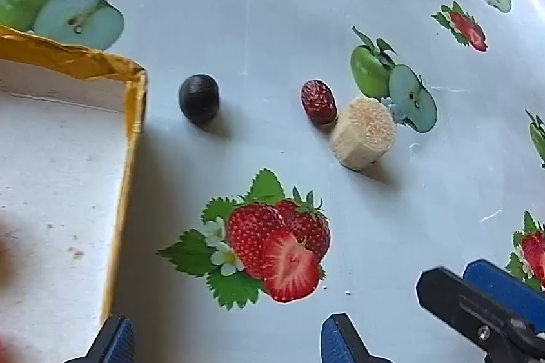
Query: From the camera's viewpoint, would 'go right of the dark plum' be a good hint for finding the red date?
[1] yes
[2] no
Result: 1
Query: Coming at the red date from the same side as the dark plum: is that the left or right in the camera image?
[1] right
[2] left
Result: 2
